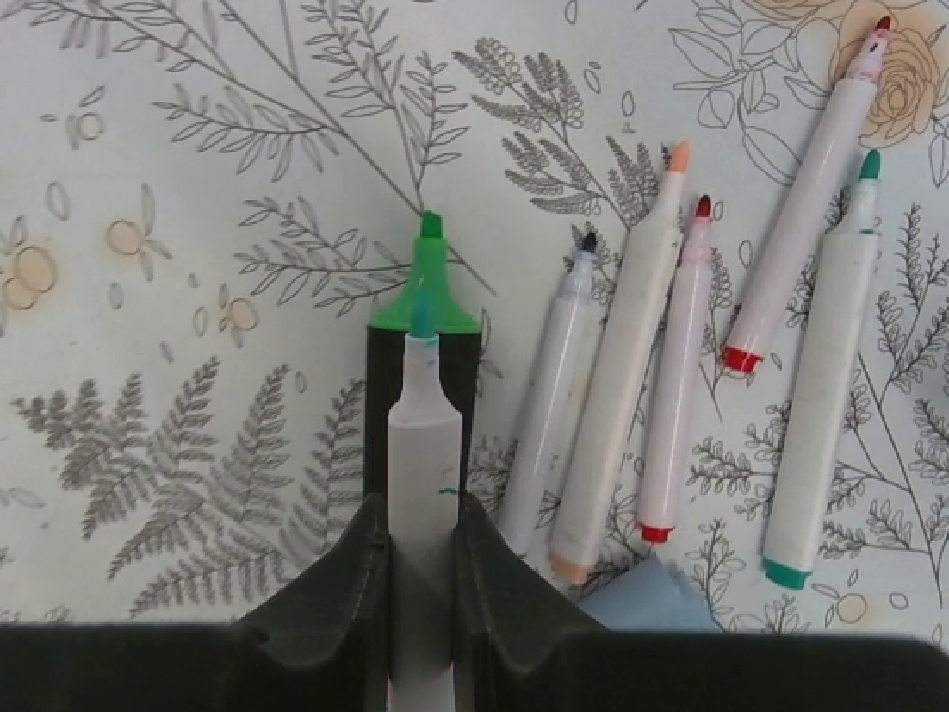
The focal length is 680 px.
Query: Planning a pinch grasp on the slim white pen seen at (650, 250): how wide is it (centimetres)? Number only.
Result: 1.2
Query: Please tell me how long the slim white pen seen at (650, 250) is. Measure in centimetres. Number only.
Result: 11.1
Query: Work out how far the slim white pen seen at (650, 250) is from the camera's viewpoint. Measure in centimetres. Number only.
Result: 16.3
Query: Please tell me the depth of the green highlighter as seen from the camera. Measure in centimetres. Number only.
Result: 15.7
